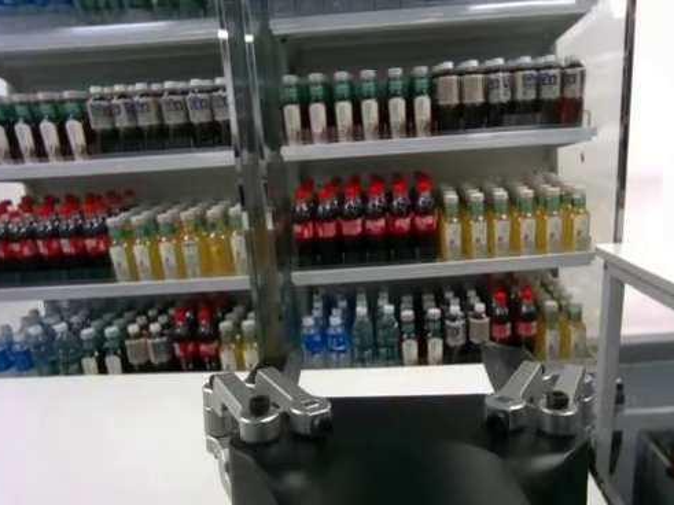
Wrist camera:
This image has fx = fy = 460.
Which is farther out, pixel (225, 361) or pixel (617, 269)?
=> pixel (225, 361)
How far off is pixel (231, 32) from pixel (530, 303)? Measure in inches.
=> 42.5 inches
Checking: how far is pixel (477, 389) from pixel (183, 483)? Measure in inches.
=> 12.8 inches
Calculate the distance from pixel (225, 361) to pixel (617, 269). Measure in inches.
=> 43.9 inches
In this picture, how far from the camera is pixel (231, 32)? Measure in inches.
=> 44.7 inches
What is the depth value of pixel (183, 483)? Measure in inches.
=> 16.9 inches
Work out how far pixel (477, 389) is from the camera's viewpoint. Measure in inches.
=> 20.6 inches
